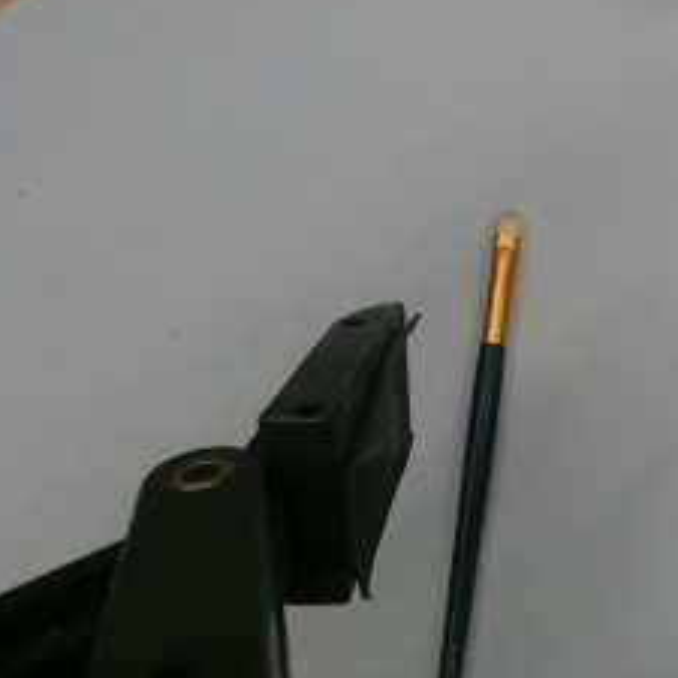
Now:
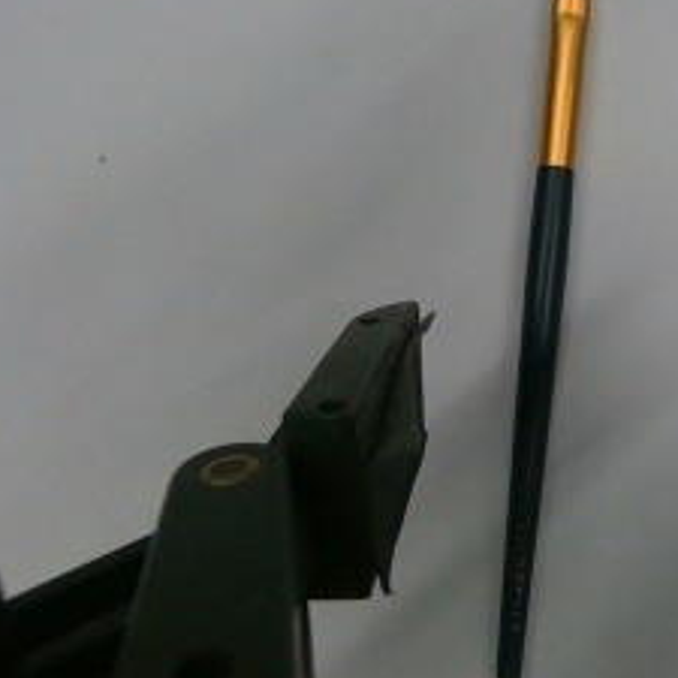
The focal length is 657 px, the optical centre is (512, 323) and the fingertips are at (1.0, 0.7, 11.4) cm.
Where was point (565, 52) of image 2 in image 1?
[501, 270]
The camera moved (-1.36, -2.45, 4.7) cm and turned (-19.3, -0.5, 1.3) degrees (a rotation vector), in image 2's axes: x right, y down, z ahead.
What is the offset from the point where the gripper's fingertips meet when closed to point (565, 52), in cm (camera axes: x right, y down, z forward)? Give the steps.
Match in image 1: (501, 270)
Lens distortion: small
Corrected for the turn = (501, 270) rotated by (19.3, 0.5, -1.3) degrees = (502, 32)
Parallax in x = 502 - 565 = -63 px
Pixels from centre = 502 - 512 = -10 px
Depth = (focal length * move right - pixels from centre * move ahead) / parallax = (657 * (-1.36) - (-10) * 4.7) / (-63) = (-893.52 - (-47)) / (-63) = -846.52 / (-63) = 13.4 cm
Right of the camera = (x - centre x) * depth / focal length = (565 - 512) * 13.4 / 657 = 1.1 cm
Down from the camera = (y - centre y) * depth / focal length = (52 - 323) * 13.4 / 657 = -5.5 cm
From the fingertips = (right, down, depth) - fingertips = (1.1, -5.5, 13.4) - (1.0, 0.7, 11.4) = (0.1, -6.2, 2.0) cm
Between the fingers? no
